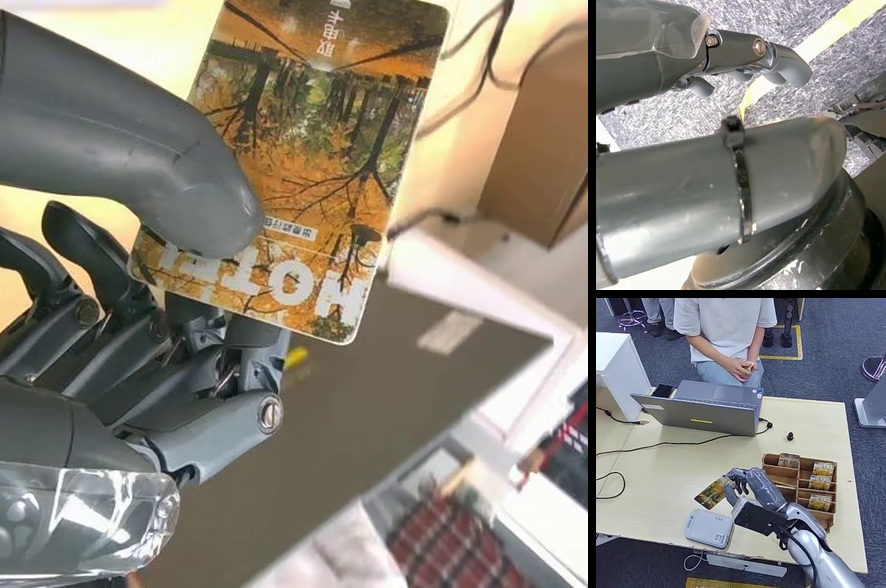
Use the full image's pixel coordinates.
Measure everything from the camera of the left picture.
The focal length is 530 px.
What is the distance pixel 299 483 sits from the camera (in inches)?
13.04

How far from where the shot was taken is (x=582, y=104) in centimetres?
63.2

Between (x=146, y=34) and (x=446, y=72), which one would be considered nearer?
(x=146, y=34)

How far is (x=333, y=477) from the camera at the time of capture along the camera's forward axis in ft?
1.095

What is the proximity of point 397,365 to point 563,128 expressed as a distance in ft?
1.356

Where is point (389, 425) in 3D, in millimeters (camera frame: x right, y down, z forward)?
(65, 91, 369)

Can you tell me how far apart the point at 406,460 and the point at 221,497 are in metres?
0.120

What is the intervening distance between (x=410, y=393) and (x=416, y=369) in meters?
0.032

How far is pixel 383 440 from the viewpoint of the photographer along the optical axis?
35.7 centimetres

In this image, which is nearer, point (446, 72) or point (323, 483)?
point (323, 483)

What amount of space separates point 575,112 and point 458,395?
42.9 cm

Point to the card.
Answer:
(303, 161)

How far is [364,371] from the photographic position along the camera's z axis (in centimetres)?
42.9

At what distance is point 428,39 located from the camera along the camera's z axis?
5.04 inches

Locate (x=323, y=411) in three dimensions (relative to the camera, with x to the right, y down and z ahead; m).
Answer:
(0.021, 0.086, 0.392)

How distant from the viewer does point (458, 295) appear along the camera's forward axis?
0.654m

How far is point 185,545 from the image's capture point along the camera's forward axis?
0.978 ft
